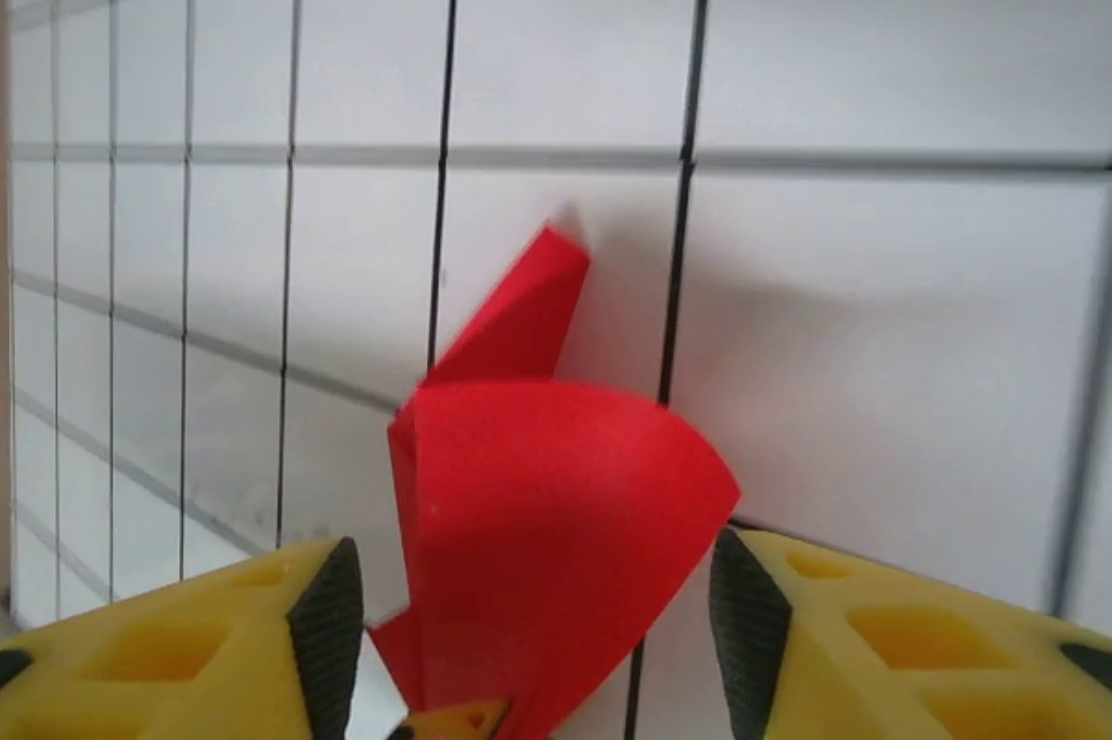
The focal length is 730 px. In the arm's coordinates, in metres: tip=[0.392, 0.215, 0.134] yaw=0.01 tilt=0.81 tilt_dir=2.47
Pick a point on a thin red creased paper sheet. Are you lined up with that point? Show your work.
Thin red creased paper sheet: at (563, 504)
Where the gripper would land if lowered straight down: (835, 436)
Offset right in the image: about -0.056 m
Offset up in the image: about -0.016 m
Image right, in the arm's axes = (cos(yaw), sin(yaw)) = (cos(0.01), sin(0.01)) = (1.000, 0.010)
Image up, in the arm's axes = (-sin(yaw), cos(yaw)) = (-0.010, 1.000)
Move = offset right * image right + offset up * image up = -0.056 * (1.000, 0.010) + (-0.016) * (-0.010, 1.000) = (-0.056, -0.017) m
Goal = tip + move = (0.392, 0.215) + (-0.056, -0.017) = (0.336, 0.198) m
Length of the move = sqrt((-0.056)^2 + (-0.017)^2) = 0.059 m
Lined up (within 0.02 m)? 0.059 >= 0.02, so no
